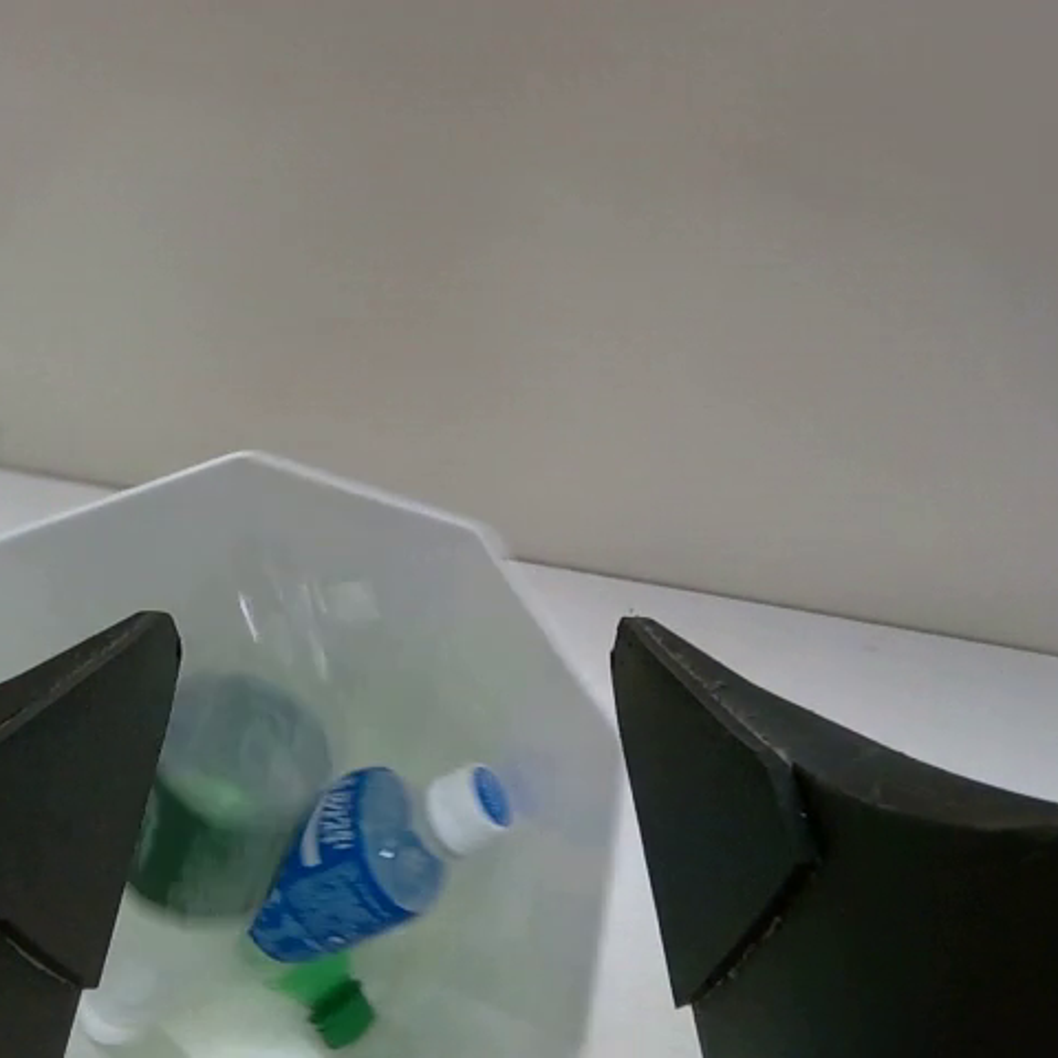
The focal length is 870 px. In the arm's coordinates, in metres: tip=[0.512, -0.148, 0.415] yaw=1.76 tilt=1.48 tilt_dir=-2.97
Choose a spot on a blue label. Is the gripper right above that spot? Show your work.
Blue label: at (355, 856)
Where the gripper would land: (297, 914)
Offset right in the image ≈ 0.020 m
Offset up in the image ≈ 0.016 m
Image right, in the arm's axes = (cos(yaw), sin(yaw)) = (cos(1.76), sin(1.76)) = (-0.188, 0.982)
Image up, in the arm's axes = (-sin(yaw), cos(yaw)) = (-0.982, -0.188)
Move = offset right × image right + offset up × image up = 0.020 × (-0.188, 0.982) + 0.016 × (-0.982, -0.188) = (-0.019, 0.017) m
Target = tip + move = (0.512, -0.148) + (-0.019, 0.017) = (0.493, -0.131) m
Distance to move = √((-0.019)² + 0.017²) = 0.025 m
Lined up (within 0.02 m)? 0.025 ≥ 0.02, so no
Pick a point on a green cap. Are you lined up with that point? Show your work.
Green cap: at (333, 1017)
Where the gripper would land: (297, 914)
Offset right in the image ≈ 0.028 m
Offset up in the image ≈ -0.027 m
Image right, in the arm's axes = (cos(yaw), sin(yaw)) = (cos(1.76), sin(1.76)) = (-0.188, 0.982)
Image up, in the arm's axes = (-sin(yaw), cos(yaw)) = (-0.982, -0.188)
Move = offset right × image right + offset up × image up = 0.028 × (-0.188, 0.982) + (-0.027) × (-0.982, -0.188) = (0.021, 0.033) m
Target = tip + move = (0.512, -0.148) + (0.021, 0.033) = (0.533, -0.115) m
Distance to move = √(0.021² + 0.033²) = 0.039 m
Lined up (within 0.02 m)? 0.039 ≥ 0.02, so no
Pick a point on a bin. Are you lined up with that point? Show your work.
Bin: at (252, 468)
Where the gripper would land: (297, 914)
Offset right in the image ≈ -0.034 m
Offset up in the image ≈ 0.115 m
Image right, in the arm's axes = (cos(yaw), sin(yaw)) = (cos(1.76), sin(1.76)) = (-0.188, 0.982)
Image up, in the arm's axes = (-sin(yaw), cos(yaw)) = (-0.982, -0.188)
Move = offset right × image right + offset up × image up = -0.034 × (-0.188, 0.982) + 0.115 × (-0.982, -0.188) = (-0.107, -0.055) m
Target = tip + move = (0.512, -0.148) + (-0.107, -0.055) = (0.405, -0.203) m
Distance to move = √((-0.107)² + (-0.055)²) = 0.120 m
Lined up (within 0.02 m)? 0.120 ≥ 0.02, so no
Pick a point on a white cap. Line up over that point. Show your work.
White cap: at (104, 1021)
Where the gripper would land: (297, 914)
Offset right in the image ≈ -0.087 m
Offset up in the image ≈ -0.028 m
Image right, in the arm's axes = (cos(yaw), sin(yaw)) = (cos(1.76), sin(1.76)) = (-0.188, 0.982)
Image up, in the arm's axes = (-sin(yaw), cos(yaw)) = (-0.982, -0.188)
Move = offset right × image right + offset up × image up = -0.087 × (-0.188, 0.982) + (-0.028) × (-0.982, -0.188) = (0.044, -0.080) m
Target = tip + move = (0.512, -0.148) + (0.044, -0.080) = (0.556, -0.228) m
Distance to move = √(0.044² + (-0.080)²) = 0.091 m
Lined up before moving (within 0.02 m)? 0.091 ≥ 0.02, so no
